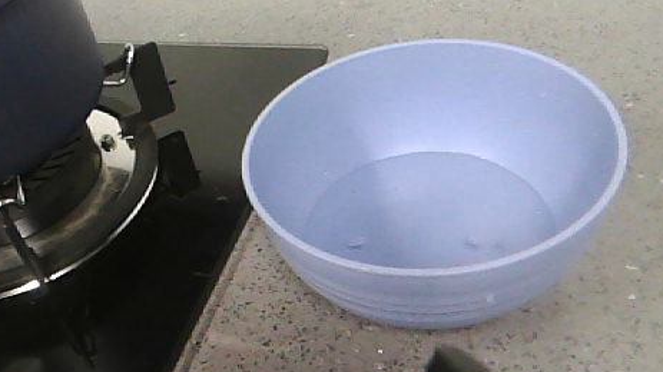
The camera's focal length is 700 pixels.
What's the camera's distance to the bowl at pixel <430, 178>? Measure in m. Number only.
0.351
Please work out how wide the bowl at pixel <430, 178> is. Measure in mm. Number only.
136
